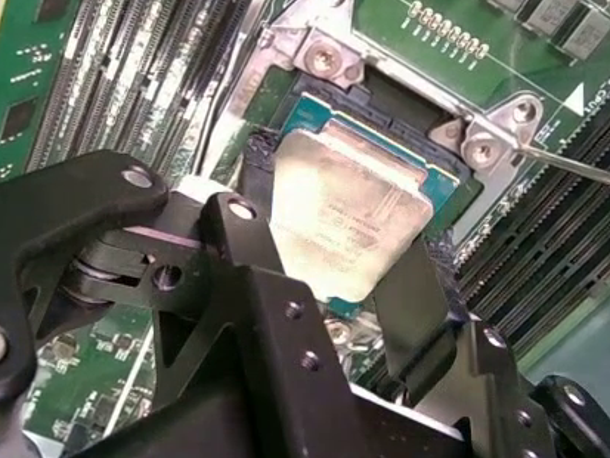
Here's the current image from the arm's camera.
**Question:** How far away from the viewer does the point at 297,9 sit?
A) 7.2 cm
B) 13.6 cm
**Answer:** B) 13.6 cm

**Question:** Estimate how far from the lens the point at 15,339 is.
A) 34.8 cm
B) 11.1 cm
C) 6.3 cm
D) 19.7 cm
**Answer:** C) 6.3 cm

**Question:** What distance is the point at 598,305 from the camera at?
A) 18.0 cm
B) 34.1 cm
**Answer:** A) 18.0 cm

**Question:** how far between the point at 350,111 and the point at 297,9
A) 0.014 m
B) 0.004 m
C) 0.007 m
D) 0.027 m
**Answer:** D) 0.027 m

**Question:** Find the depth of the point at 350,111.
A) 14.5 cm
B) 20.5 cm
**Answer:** A) 14.5 cm

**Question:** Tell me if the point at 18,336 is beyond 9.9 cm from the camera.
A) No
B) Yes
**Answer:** A) No

